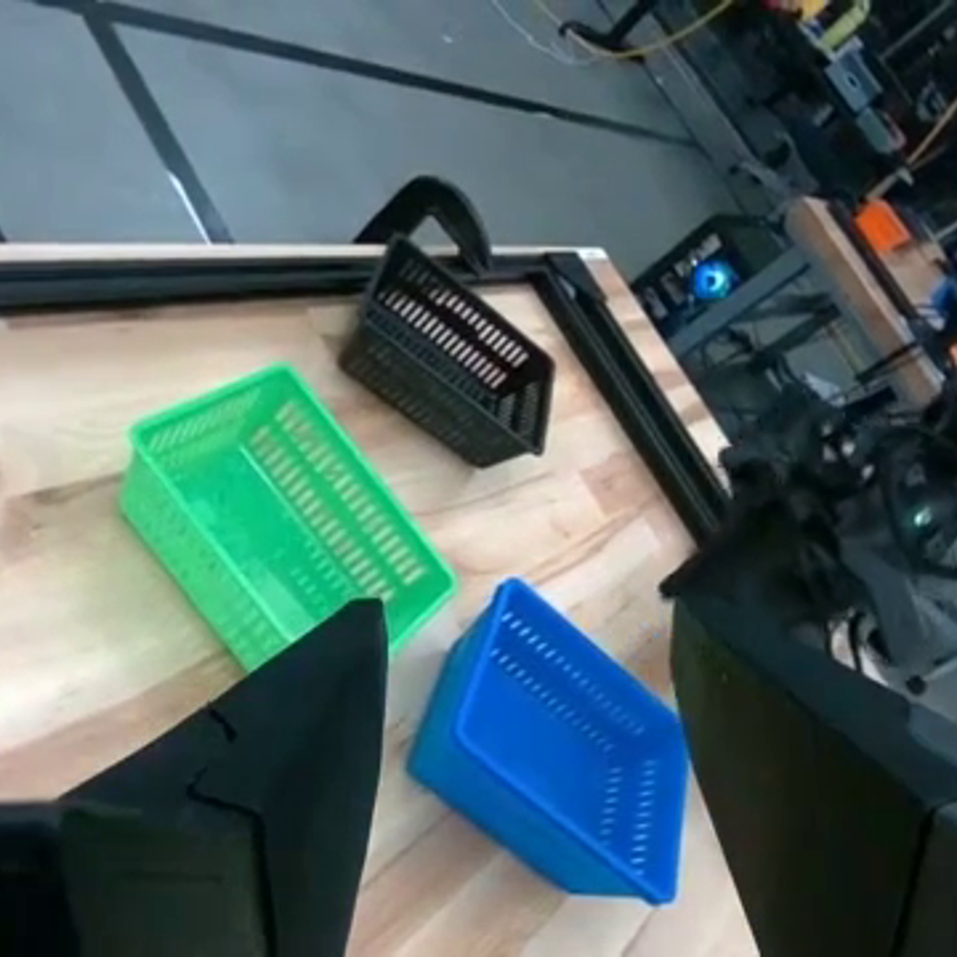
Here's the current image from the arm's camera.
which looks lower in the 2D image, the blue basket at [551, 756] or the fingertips The blue basket at [551, 756] is lower in the 2D image.
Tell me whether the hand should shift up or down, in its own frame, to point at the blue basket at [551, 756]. You'd move down.
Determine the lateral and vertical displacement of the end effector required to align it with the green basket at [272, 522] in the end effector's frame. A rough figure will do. You'd move 11 centimetres left and 12 centimetres down.
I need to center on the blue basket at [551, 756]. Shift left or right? Right, that's it.
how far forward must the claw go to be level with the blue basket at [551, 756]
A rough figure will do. Still 33 centimetres.
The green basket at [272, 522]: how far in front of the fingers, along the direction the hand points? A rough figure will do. 34 centimetres along the approach axis.
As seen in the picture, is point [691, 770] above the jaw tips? No.
